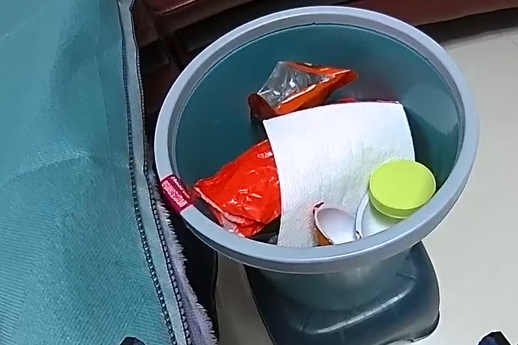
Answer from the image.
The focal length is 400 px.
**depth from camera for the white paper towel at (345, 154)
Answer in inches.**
12.6 in.

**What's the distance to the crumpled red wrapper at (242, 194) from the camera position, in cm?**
28.5 cm.

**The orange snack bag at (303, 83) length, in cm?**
9.2 cm.

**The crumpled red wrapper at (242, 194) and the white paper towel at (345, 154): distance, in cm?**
9.3 cm.

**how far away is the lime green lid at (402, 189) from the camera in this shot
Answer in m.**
0.314 m.

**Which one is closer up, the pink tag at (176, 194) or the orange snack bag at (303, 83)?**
The pink tag.

